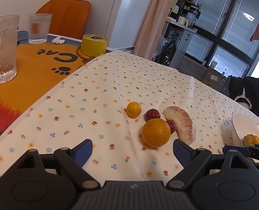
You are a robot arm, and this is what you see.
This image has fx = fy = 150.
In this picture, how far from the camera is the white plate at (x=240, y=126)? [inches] 12.0 in
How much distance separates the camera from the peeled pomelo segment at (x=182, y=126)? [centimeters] 24.5 cm
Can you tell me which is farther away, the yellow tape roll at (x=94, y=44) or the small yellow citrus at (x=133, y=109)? The yellow tape roll
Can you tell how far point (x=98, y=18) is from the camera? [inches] 32.7 in
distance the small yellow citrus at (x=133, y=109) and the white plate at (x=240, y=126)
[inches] 11.5 in
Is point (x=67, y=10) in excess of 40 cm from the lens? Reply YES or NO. YES
